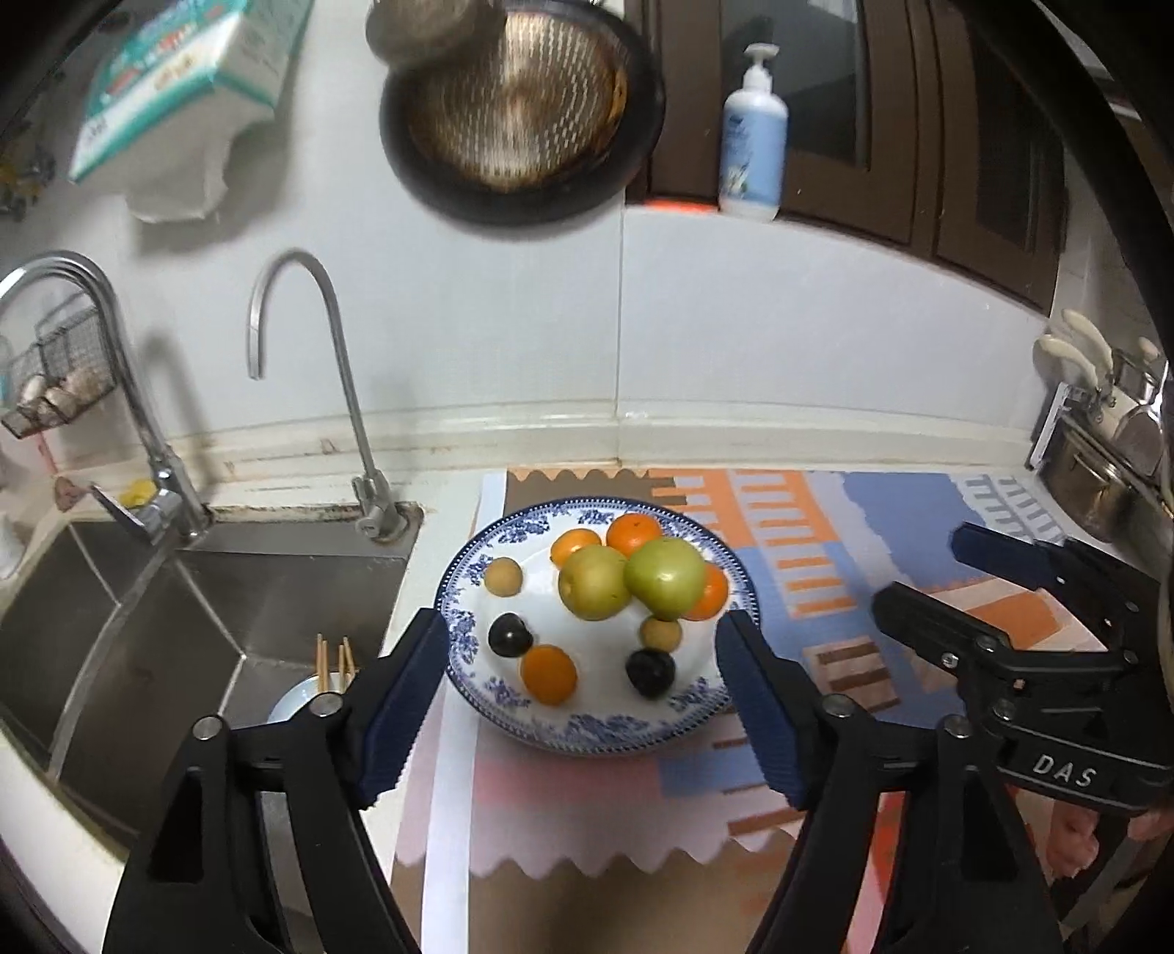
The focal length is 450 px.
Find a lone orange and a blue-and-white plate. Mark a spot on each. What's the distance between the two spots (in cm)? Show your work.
Lone orange: pixel (549, 674), depth ≈ 23.2 cm
Blue-and-white plate: pixel (469, 587), depth ≈ 30.3 cm
Difference in the image plane ≈ 6.9 cm
Depth difference = 30.3 − 23.2 = 7.1 cm
Distance = √(difference in the image plane² + depth difference²) = √(6.9² + 7.1²) = 9.9 cm
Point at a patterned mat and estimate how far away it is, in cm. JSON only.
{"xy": [807, 529], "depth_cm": 36.5}
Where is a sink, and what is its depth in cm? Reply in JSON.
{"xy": [219, 609], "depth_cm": 40.4}
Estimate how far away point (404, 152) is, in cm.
25.0
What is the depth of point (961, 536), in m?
0.149
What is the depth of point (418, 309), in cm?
36.1
